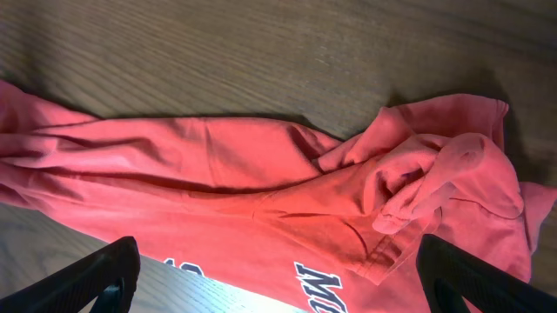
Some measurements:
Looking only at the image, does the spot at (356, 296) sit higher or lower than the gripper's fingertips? lower
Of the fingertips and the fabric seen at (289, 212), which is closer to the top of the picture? the fabric seen at (289, 212)
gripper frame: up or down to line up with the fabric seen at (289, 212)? down
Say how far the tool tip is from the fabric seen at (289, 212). 163 millimeters
